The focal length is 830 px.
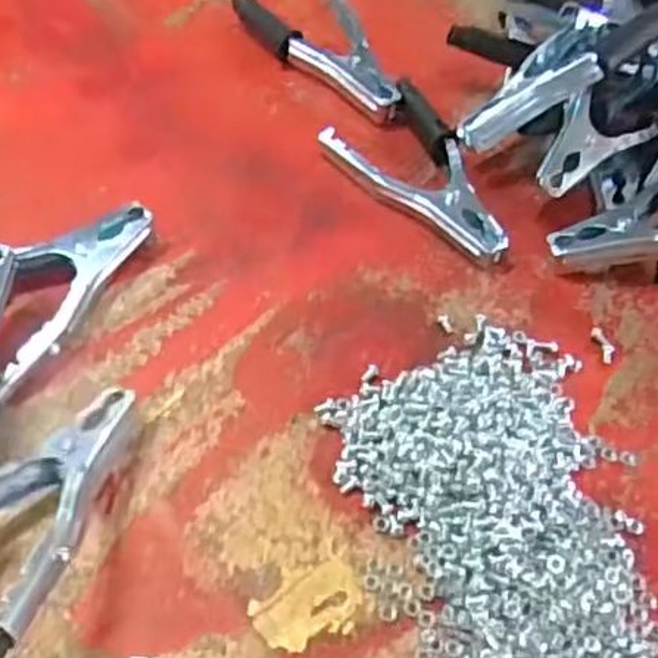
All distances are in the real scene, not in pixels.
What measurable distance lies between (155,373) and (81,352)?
0.141 feet

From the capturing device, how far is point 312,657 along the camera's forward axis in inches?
14.95

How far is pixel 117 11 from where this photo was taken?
61.2 centimetres

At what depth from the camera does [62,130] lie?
1.768ft

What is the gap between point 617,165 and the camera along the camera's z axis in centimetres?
54.3

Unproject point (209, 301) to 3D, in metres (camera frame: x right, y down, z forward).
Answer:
(-0.069, -0.016, 0.482)

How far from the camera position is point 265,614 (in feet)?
1.274

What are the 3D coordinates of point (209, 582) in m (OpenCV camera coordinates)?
(-0.056, 0.120, 0.393)

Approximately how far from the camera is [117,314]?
471mm

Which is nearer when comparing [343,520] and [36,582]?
[36,582]

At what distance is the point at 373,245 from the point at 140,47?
0.758ft

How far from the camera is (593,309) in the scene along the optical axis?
0.498 meters

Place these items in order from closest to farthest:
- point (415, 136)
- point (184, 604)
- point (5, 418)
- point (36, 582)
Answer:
1. point (36, 582)
2. point (184, 604)
3. point (5, 418)
4. point (415, 136)

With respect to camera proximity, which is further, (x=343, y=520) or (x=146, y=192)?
(x=146, y=192)

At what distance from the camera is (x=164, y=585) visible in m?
0.391

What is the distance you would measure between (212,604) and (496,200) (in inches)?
12.26

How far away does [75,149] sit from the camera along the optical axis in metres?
0.531

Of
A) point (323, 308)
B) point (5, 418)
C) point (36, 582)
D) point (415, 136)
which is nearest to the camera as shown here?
point (36, 582)

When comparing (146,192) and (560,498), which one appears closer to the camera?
(560,498)

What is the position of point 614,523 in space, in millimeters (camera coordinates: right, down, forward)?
(145, 99, 420)

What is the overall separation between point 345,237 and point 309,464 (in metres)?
0.153

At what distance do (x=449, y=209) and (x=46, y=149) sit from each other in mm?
257
